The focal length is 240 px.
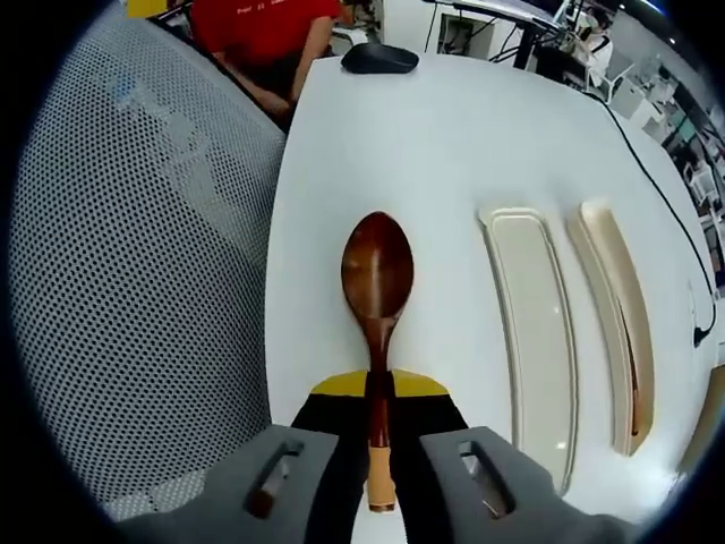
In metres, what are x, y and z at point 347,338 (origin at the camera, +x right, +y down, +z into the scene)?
(-0.015, 0.042, 0.133)

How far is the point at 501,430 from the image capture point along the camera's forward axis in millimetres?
106

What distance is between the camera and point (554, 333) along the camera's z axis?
4.88 inches

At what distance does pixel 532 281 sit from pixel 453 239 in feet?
0.210

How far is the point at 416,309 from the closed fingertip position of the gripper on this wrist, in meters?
0.034

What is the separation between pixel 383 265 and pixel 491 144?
0.162 meters

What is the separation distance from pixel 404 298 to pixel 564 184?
19.6 centimetres

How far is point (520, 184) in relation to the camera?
0.166m

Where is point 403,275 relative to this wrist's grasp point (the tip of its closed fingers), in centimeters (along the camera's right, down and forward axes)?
(0.5, -5.0, 0.3)

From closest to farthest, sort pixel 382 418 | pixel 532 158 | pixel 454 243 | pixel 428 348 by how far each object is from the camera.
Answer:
1. pixel 382 418
2. pixel 428 348
3. pixel 454 243
4. pixel 532 158

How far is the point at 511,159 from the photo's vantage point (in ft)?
0.577

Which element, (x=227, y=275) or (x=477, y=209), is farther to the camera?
(x=477, y=209)

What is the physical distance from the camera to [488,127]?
192 mm

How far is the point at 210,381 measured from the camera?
0.109 m

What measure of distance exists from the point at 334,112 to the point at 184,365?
249 mm

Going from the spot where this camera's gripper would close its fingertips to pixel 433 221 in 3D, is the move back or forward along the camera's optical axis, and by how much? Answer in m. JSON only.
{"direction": "forward", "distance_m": 0.028}

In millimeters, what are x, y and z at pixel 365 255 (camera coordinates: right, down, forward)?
(-5, -6, 131)

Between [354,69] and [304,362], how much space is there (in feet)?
1.074

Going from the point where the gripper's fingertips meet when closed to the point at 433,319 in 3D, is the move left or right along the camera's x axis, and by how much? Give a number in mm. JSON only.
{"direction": "right", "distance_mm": 23}

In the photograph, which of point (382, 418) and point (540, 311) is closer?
point (382, 418)

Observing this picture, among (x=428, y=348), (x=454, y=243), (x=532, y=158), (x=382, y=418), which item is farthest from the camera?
(x=532, y=158)

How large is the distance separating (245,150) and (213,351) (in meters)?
0.151

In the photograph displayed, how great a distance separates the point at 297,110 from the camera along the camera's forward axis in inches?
8.44

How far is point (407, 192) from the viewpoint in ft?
0.543

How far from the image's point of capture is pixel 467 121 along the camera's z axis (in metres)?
0.195

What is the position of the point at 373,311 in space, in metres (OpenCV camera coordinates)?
(0.000, 0.024, 0.124)
